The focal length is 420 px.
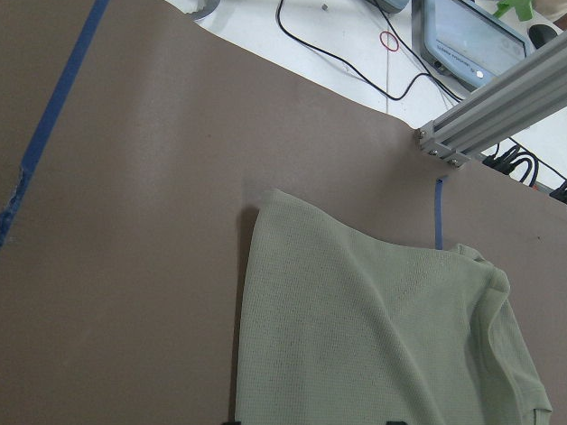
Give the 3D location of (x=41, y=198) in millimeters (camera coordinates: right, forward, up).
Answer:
(-170, 296, 10)

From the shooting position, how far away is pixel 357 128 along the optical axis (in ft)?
1.54

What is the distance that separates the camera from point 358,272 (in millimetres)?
396

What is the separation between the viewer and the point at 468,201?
519 millimetres

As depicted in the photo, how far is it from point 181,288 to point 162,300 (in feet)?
0.05

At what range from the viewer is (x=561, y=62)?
0.36m

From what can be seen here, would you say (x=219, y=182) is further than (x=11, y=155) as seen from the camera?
Yes

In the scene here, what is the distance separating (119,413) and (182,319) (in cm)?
7.2

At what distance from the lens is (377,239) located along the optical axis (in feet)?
1.42

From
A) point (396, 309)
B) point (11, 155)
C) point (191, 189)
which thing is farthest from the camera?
point (396, 309)

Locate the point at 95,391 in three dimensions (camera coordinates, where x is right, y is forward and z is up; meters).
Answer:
(-0.122, 0.270, -0.116)

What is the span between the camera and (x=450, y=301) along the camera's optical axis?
0.44 meters

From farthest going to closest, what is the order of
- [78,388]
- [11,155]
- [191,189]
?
1. [191,189]
2. [11,155]
3. [78,388]

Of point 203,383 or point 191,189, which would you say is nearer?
point 203,383

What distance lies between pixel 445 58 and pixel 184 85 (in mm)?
555

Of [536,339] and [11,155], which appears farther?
[536,339]

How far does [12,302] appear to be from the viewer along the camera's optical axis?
0.27m

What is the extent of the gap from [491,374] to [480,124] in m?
0.27

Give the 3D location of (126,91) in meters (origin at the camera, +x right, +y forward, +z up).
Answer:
(-0.132, 0.355, 0.102)

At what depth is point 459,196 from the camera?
514 millimetres

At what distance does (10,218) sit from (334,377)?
0.896 feet

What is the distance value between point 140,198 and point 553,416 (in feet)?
1.61

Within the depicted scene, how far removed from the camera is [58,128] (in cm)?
31.8
